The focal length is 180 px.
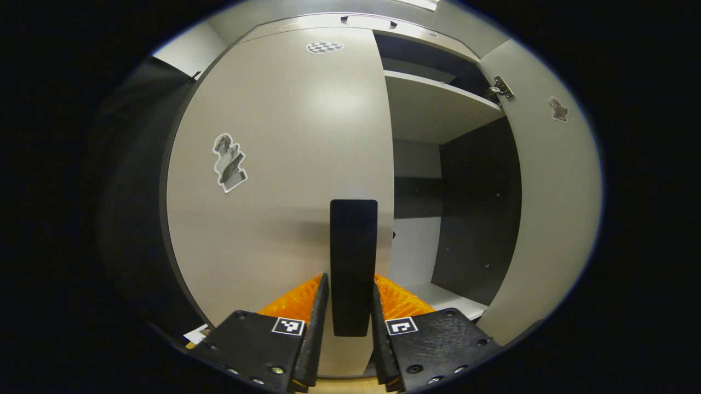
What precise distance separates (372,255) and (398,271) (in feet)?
1.54

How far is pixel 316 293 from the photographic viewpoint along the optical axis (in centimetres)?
10.8

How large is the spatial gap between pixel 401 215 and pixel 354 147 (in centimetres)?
41.8

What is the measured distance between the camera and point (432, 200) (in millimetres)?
515

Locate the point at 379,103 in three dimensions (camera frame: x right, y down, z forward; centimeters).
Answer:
(2.9, -10.4, 14.2)

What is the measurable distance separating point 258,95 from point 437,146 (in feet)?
1.75

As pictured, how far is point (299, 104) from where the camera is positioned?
135 millimetres

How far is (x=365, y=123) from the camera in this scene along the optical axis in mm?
141

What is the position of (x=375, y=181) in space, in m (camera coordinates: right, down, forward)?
(0.021, -0.017, 0.141)

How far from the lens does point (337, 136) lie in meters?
0.14

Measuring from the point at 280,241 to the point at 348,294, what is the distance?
74mm

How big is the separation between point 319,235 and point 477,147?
379mm

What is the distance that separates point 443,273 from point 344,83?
0.56 m

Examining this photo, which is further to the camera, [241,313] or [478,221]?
[478,221]

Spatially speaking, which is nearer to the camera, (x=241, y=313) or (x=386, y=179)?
(x=241, y=313)

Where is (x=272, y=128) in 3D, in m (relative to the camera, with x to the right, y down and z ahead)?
(-0.068, -0.072, 0.133)

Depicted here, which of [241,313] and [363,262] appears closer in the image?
[241,313]

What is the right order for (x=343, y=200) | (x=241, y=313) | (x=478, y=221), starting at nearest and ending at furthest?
(x=241, y=313) < (x=343, y=200) < (x=478, y=221)

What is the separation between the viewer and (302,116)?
0.14 m

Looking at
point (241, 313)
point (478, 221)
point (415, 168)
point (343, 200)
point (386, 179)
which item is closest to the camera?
point (241, 313)

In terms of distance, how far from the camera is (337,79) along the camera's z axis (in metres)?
0.14

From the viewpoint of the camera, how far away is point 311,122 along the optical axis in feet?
0.45

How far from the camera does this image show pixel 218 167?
0.418ft
